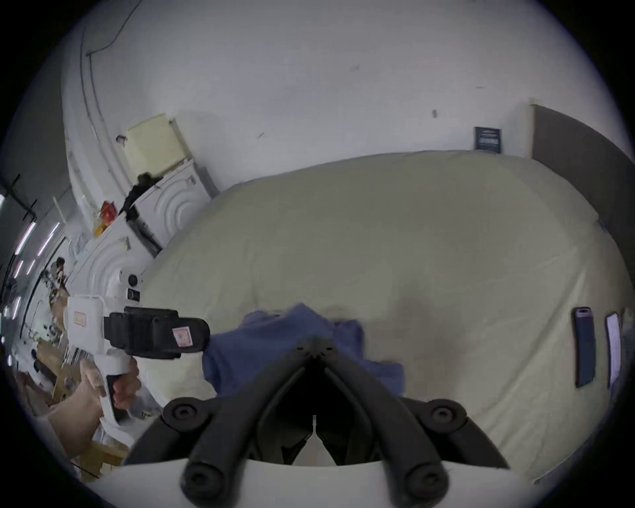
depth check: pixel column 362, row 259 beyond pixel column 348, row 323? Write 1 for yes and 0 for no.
1

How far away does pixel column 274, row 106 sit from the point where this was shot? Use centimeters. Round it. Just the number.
83

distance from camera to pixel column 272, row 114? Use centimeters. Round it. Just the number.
87

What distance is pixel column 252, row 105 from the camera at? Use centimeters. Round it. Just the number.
84

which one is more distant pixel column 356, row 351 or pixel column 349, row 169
pixel column 349, row 169

